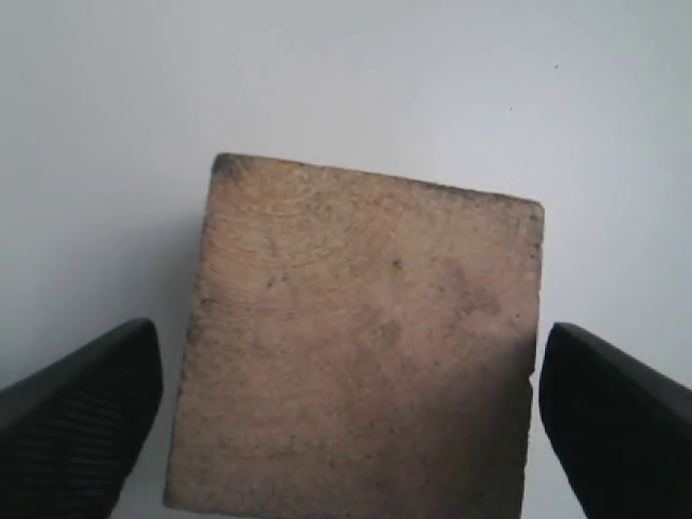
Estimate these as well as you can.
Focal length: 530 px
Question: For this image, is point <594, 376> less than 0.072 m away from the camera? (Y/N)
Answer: N.

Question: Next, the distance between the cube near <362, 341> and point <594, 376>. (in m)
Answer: 0.043 m.

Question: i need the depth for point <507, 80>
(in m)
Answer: 0.206 m.

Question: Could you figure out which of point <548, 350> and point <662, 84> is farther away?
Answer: Point <662, 84>.

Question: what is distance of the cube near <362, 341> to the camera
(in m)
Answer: 0.103 m.

